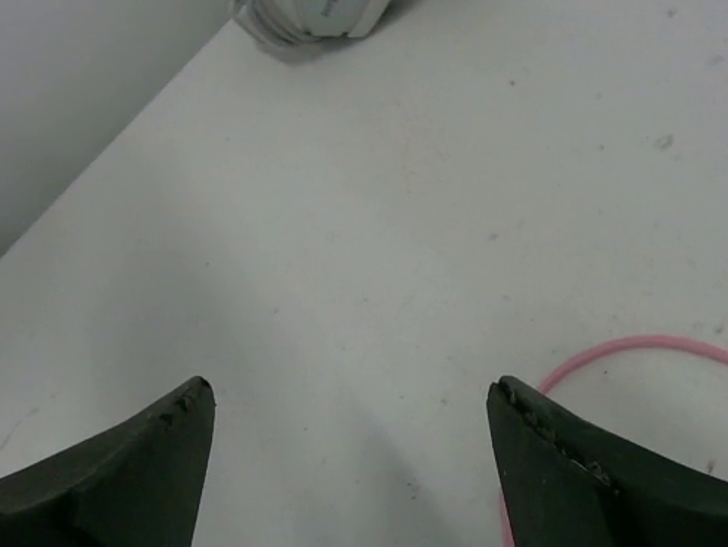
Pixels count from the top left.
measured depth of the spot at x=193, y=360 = 34.9 cm
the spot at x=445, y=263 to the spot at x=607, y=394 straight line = 10.1 cm
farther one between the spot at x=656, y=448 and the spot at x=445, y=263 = The spot at x=445, y=263
